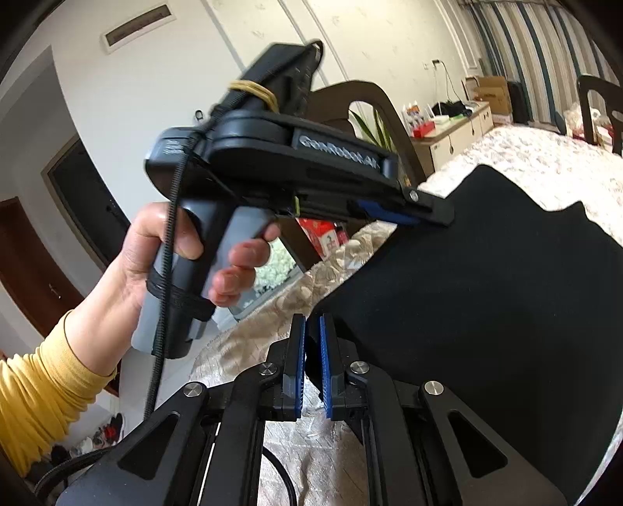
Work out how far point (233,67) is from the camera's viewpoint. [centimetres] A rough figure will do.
88 centimetres from the camera.
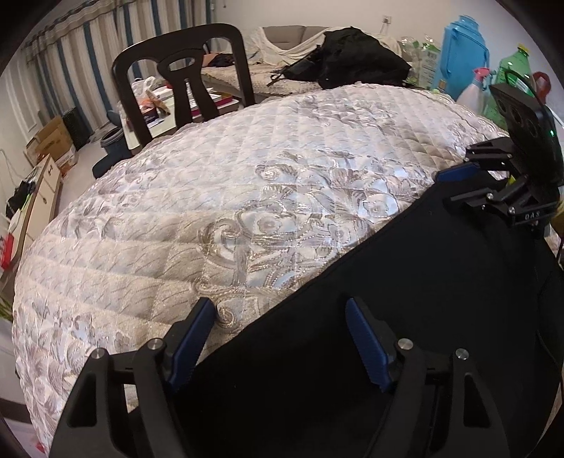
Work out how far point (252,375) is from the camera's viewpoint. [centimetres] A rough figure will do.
9 centimetres from the camera.
